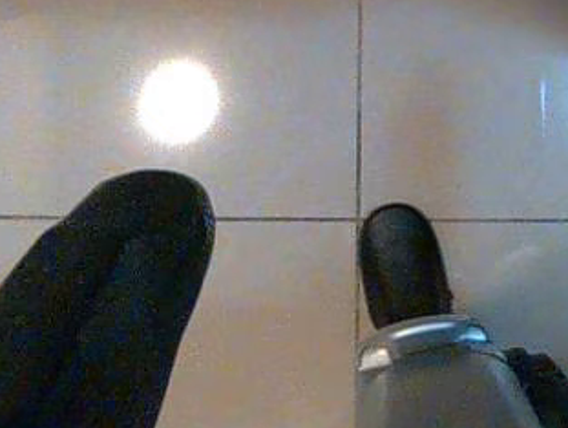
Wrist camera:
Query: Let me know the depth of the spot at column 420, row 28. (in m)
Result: Maybe 0.597 meters.
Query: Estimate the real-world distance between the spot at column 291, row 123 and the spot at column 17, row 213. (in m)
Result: Straight line: 0.239 meters.
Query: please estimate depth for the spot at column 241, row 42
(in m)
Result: Its depth is about 0.613 meters.
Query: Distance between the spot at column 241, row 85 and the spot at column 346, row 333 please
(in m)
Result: Looks like 0.225 meters.
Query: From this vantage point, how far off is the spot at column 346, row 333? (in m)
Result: 0.636 meters or so.
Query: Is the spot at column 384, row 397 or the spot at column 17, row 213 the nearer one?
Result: I'd say the spot at column 384, row 397.
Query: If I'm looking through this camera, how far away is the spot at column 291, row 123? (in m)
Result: Estimated at 0.614 meters.
